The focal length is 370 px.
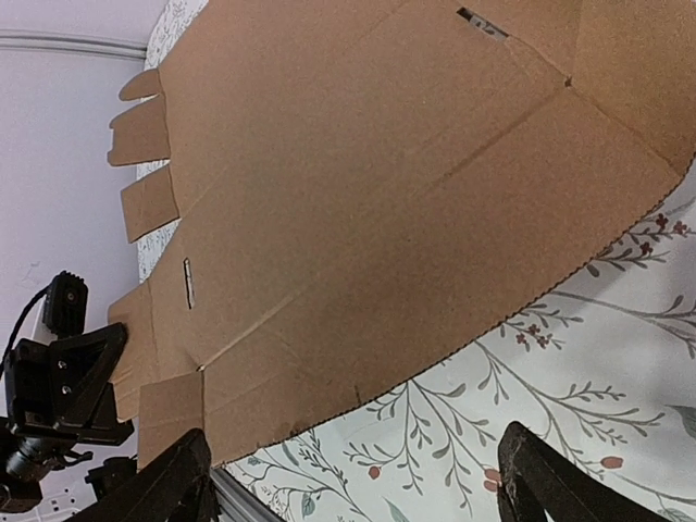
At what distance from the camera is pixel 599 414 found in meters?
0.100

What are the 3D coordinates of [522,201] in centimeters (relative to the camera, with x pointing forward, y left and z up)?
(8.9, -4.5, 1.5)

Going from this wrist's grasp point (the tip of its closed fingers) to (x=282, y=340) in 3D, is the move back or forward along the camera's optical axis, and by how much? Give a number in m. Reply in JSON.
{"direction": "forward", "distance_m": 0.036}

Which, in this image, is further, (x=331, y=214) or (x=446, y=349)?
(x=331, y=214)

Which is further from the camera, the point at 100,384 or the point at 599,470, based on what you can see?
the point at 100,384

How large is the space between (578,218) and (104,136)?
77.1cm

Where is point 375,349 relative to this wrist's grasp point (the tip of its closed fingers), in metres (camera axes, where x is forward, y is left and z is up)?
(0.011, -0.006, 0.027)

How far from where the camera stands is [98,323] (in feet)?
1.813

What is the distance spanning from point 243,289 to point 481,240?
3.88 inches

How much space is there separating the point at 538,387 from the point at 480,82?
107 millimetres

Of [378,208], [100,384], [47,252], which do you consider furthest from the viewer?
[47,252]

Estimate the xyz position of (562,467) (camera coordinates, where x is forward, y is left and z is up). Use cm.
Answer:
(6.5, -4.8, -4.7)

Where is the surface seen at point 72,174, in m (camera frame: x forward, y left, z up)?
(0.542, 0.514, 0.156)

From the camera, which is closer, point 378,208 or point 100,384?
point 378,208

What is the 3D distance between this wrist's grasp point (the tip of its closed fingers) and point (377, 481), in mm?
112

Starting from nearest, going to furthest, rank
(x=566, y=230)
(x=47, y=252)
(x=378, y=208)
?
(x=566, y=230), (x=378, y=208), (x=47, y=252)

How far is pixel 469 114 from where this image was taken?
0.343 ft

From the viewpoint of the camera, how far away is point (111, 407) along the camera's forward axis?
20.4 cm

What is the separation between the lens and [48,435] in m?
0.176

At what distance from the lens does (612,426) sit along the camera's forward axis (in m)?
0.096

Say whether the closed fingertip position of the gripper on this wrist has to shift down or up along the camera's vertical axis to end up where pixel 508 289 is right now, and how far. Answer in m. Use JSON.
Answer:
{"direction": "up", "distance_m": 0.045}

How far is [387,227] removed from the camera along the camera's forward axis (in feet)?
0.371

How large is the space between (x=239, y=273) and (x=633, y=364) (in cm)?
15.4

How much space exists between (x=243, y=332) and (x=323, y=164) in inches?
2.89

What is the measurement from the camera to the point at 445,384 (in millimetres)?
148

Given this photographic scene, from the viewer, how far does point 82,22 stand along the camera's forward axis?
0.480 metres

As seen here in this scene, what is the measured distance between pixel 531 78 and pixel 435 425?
142 mm
